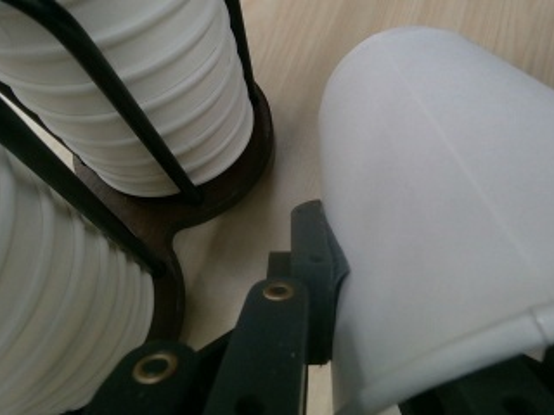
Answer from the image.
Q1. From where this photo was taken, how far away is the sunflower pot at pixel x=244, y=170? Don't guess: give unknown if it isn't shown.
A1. unknown

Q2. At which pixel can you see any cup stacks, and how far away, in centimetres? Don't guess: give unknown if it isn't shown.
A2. x=142, y=95, 12.4 centimetres

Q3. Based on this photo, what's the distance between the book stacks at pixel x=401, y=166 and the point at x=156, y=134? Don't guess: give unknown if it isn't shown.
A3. unknown

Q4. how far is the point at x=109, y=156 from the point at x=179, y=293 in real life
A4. Around 6.5 centimetres.

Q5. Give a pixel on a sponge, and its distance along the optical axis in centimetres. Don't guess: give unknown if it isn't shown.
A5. unknown

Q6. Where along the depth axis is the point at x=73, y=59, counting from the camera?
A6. I'd say 10.6 centimetres.

